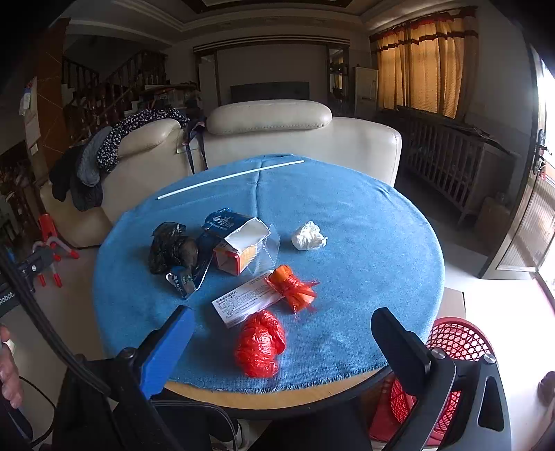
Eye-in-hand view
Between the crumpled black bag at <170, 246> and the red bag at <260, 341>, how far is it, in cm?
Roughly 23.6 cm.
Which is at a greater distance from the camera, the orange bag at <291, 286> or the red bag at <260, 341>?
The orange bag, it's more distant.
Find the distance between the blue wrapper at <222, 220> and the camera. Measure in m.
0.331 m or so.
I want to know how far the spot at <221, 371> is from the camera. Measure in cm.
Approximately 22.3 cm.
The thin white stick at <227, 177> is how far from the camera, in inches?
The thin white stick at <227, 177> sits about 28.1 in away.
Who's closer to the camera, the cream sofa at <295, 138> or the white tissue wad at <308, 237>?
The white tissue wad is the nearer one.
